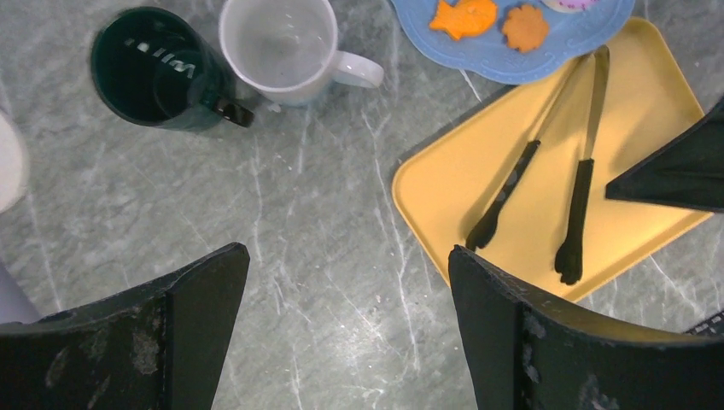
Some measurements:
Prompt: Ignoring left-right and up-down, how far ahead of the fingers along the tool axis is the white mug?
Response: 0.262 m

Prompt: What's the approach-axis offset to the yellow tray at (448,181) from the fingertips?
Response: 0.179 m

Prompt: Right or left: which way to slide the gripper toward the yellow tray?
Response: right

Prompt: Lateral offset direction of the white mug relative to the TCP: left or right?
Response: left

